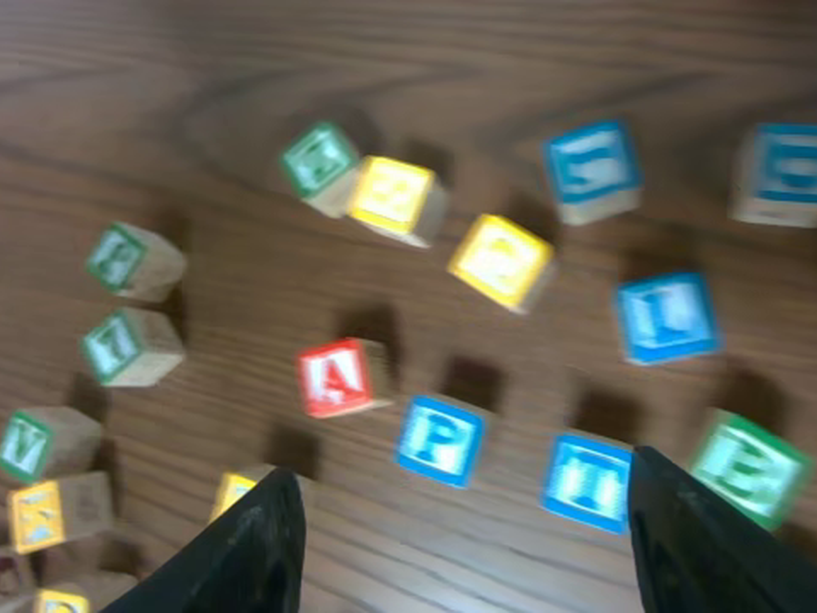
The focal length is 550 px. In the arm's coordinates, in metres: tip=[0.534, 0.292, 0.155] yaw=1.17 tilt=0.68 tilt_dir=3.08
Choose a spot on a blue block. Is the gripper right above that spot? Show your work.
Blue block: at (584, 494)
Where the gripper would land: (543, 453)
Gap right in the picture ~ 0.018 m
Gap up in the picture ~ -0.013 m
Picture right, in the arm's axes = (cos(yaw), sin(yaw)) = (cos(1.17), sin(1.17)) = (0.390, 0.921)
Picture up, in the arm's axes = (-sin(yaw), cos(yaw)) = (-0.921, 0.390)
Move = gap right * picture right + gap up * picture up = 0.018 * (0.390, 0.921) + (-0.013) * (-0.921, 0.390) = (0.019, 0.012) m
Target = tip + move = (0.534, 0.292) + (0.019, 0.012) = (0.553, 0.304) m
Distance to move = sqrt(0.019**2 + 0.012**2) = 0.022 m
Lined up (within 0.02 m)? 0.022 >= 0.02, so no
